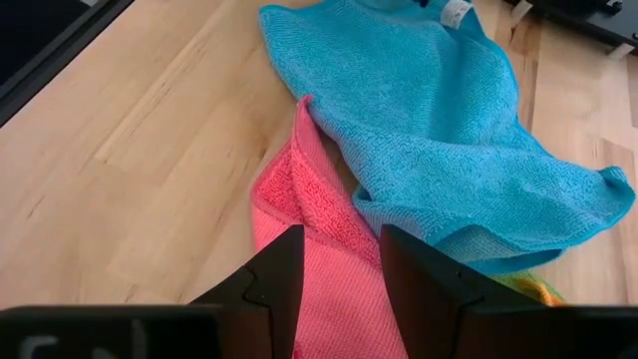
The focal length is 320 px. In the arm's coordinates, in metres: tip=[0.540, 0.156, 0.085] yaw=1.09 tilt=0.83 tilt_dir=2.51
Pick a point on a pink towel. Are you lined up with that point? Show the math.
Pink towel: at (314, 269)
Going straight down, the gripper lands at: (314, 276)
Gap right in the picture ~ 0.000 m
Gap up in the picture ~ 0.004 m
Picture right, in the arm's axes = (cos(yaw), sin(yaw)) = (cos(1.09), sin(1.09)) = (0.462, 0.887)
Picture up, in the arm's axes = (-sin(yaw), cos(yaw)) = (-0.887, 0.462)
Move = gap right * picture right + gap up * picture up = 0.000 * (0.462, 0.887) + 0.004 * (-0.887, 0.462) = (-0.004, 0.002) m
New position = tip + move = (0.540, 0.156) + (-0.004, 0.002) = (0.536, 0.158) m
Length of the move = sqrt((-0.004)**2 + 0.002**2) = 0.004 m
Lined up (within 0.02 m)? 0.004 < 0.02, so yes
